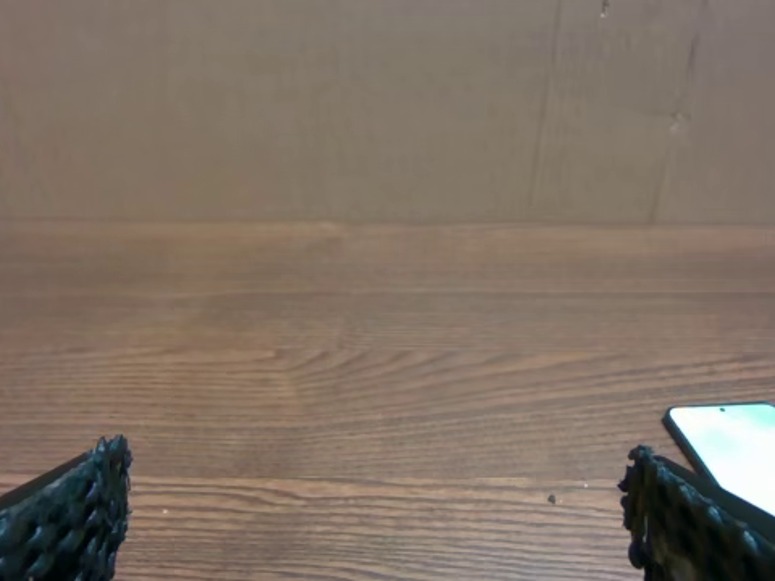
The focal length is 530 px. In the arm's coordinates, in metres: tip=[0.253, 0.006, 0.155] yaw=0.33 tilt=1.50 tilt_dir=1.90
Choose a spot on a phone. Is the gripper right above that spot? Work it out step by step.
Phone: pixel (745, 444)
Going straight down, the gripper lands: below the picture
Offset right in the picture ≈ 0.222 m
Offset up in the picture ≈ 0.160 m
Picture right, in the arm's axes = (cos(yaw), sin(yaw)) = (cos(0.33), sin(0.33)) = (0.946, 0.324)
Picture up, in the arm's axes = (-sin(yaw), cos(yaw)) = (-0.324, 0.946)
Move = offset right · picture right + offset up · picture up = 0.222 · (0.946, 0.324) + 0.160 · (-0.324, 0.946) = (0.158, 0.223) m
Goal = tip + move = (0.253, 0.006) + (0.158, 0.223) = (0.411, 0.229) m
Length of the move = √(0.158² + 0.223²) = 0.273 m
Lined up (within 0.02 m)? 0.273 ≥ 0.02, so no
